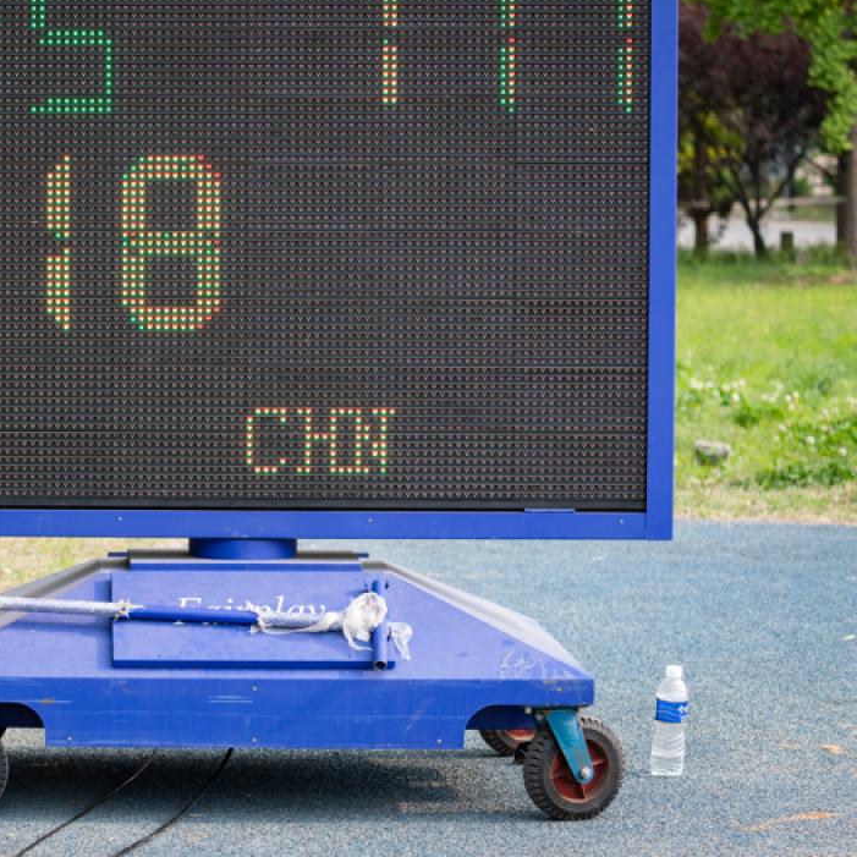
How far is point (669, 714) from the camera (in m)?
10.854
